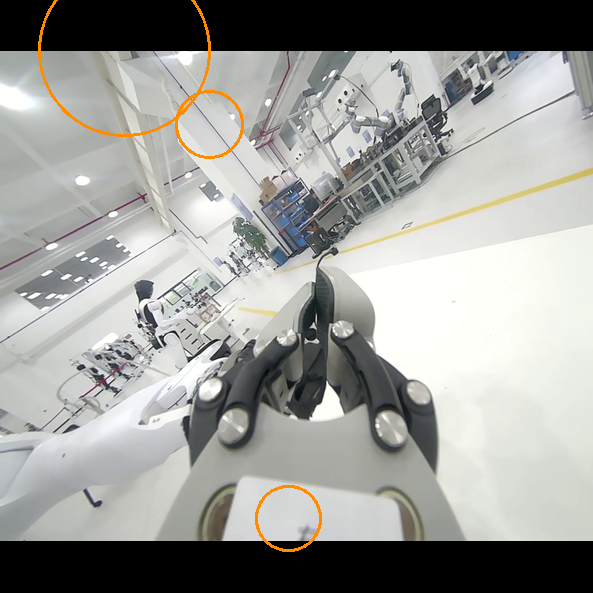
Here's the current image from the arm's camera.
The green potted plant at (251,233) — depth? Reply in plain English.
Close to 17.5 feet.
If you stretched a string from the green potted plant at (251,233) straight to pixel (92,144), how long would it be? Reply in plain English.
It comes to 13.1 feet.
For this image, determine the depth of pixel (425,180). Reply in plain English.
Roughly 11.8 feet from the viewpoint.
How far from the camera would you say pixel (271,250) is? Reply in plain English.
Approximately 17.5 feet.
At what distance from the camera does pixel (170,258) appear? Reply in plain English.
Estimated at 21.2 feet.
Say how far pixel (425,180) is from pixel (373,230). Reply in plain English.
Around 4.4 feet.
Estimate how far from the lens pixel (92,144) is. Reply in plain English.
15.5 feet from the camera.
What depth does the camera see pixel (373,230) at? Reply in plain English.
I'd estimate 11.1 feet.
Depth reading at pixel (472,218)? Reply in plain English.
I'd estimate 6.3 feet.
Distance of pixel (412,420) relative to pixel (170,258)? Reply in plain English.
Approximately 25.8 feet.
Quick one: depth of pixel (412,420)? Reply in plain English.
About 0.2 feet.
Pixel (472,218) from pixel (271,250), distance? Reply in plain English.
They're about 14.1 feet apart.
